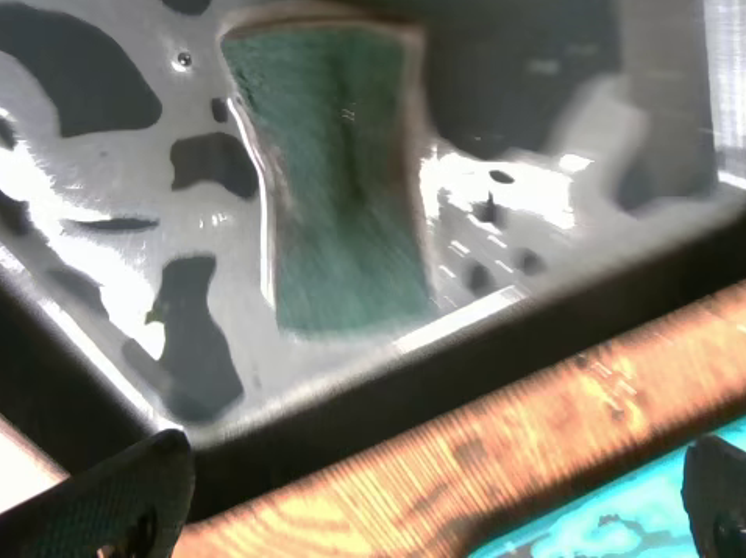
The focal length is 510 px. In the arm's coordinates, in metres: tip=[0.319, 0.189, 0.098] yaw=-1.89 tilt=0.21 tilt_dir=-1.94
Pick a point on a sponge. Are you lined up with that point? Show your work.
Sponge: at (334, 183)
Going straight down, the gripper lands at: (388, 282)
Error right in the image ≈ -0.015 m
Error up in the image ≈ 0.032 m
Image right, in the arm's axes = (cos(yaw), sin(yaw)) = (cos(-1.89), sin(-1.89)) = (-0.314, -0.949)
Image up, in the arm's axes = (-sin(yaw), cos(yaw)) = (0.949, -0.314)
Move = error right · image right + error up · image up = -0.015 · (-0.314, -0.949) + 0.032 · (0.949, -0.314) = (0.035, 0.004) m
New position = tip + move = (0.319, 0.189) + (0.035, 0.004) = (0.354, 0.193) m
Distance to move = √(0.035² + 0.004²) = 0.035 m
Lined up (within 0.02 m)? 0.035 ≥ 0.02, so no
